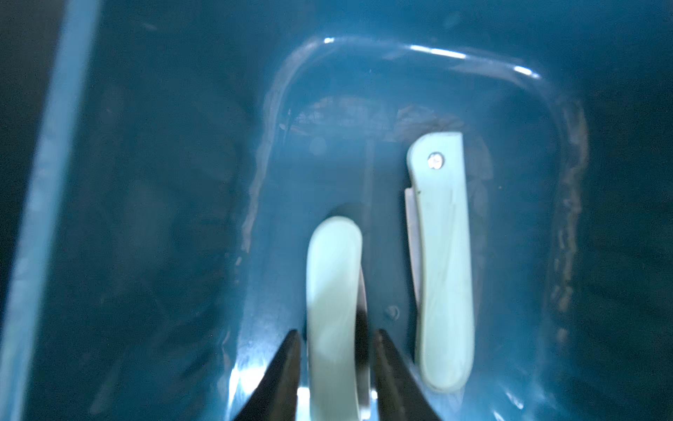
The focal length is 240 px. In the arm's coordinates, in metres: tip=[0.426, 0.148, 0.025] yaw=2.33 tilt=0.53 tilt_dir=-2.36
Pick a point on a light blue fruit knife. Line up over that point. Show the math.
Light blue fruit knife: at (333, 284)
Going straight down, the gripper lands at: (336, 345)
Error right in the image ≈ -0.001 m
Error up in the image ≈ 0.023 m
Image right, in the arm's axes = (cos(yaw), sin(yaw)) = (cos(2.33), sin(2.33)) = (-0.688, 0.725)
Image up, in the arm's axes = (-sin(yaw), cos(yaw)) = (-0.725, -0.688)
Move = error right · image right + error up · image up = -0.001 · (-0.688, 0.725) + 0.023 · (-0.725, -0.688) = (-0.016, -0.017) m
Target = tip + move = (0.426, 0.148) + (-0.016, -0.017) = (0.410, 0.131) m
Distance to move = √((-0.016)² + (-0.017)²) = 0.023 m
Lined up to begin with (within 0.02 m)? 0.023 ≥ 0.02, so no
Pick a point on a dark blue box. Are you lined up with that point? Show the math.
Dark blue box: at (145, 182)
Going straight down, the gripper lands at: (336, 345)
Error right in the image ≈ -0.046 m
Error up in the image ≈ 0.053 m
Image right, in the arm's axes = (cos(yaw), sin(yaw)) = (cos(2.33), sin(2.33)) = (-0.688, 0.725)
Image up, in the arm's axes = (-sin(yaw), cos(yaw)) = (-0.725, -0.688)
Move = error right · image right + error up · image up = -0.046 · (-0.688, 0.725) + 0.053 · (-0.725, -0.688) = (-0.007, -0.070) m
Target = tip + move = (0.426, 0.148) + (-0.007, -0.070) = (0.419, 0.078) m
Distance to move = √((-0.007)² + (-0.070)²) = 0.070 m
Lined up (within 0.02 m)? 0.070 ≥ 0.02, so no
